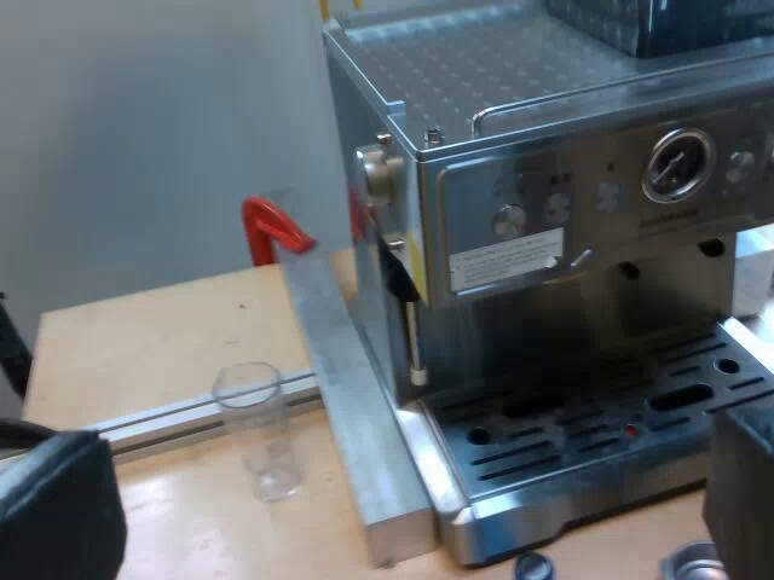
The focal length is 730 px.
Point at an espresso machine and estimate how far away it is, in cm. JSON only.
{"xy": [554, 186], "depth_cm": 40.2}
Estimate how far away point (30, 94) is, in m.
1.05
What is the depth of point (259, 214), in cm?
87.2
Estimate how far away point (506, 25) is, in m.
0.53
